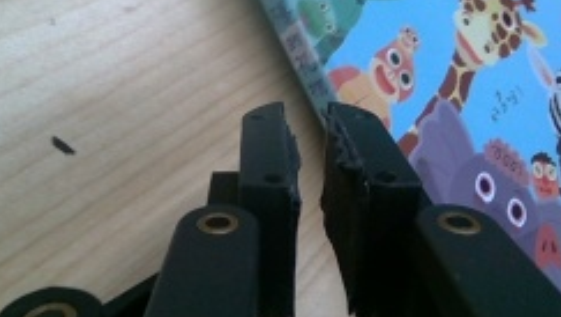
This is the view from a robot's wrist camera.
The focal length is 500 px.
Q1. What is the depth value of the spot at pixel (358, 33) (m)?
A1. 0.145 m

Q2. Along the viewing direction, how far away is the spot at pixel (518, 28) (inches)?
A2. 7.6 in

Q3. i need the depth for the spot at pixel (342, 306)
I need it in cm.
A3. 14.5 cm

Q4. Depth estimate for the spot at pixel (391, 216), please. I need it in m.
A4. 0.076 m

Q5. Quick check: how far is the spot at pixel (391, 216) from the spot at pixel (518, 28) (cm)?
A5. 15.1 cm

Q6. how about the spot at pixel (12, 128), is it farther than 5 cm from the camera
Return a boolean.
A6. true

